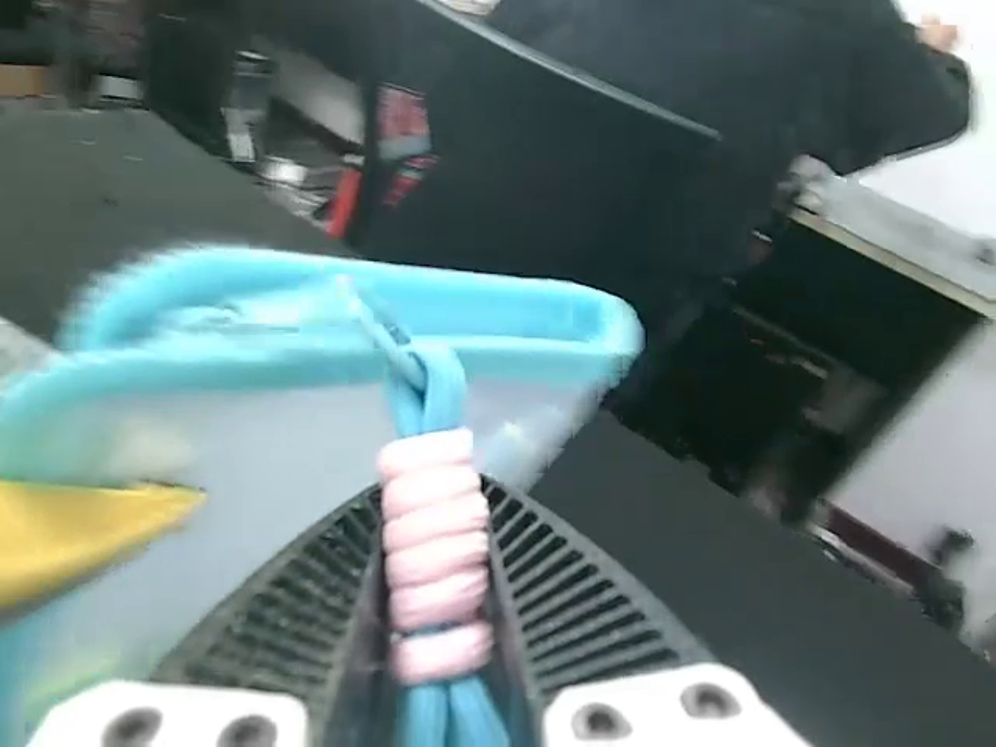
- the pink coil how wide
- About 16 millimeters
- How far does the pink coil lie from the point of view of this shot?
- About 110 millimeters
- Whats the length of the pink coil
- About 38 millimeters
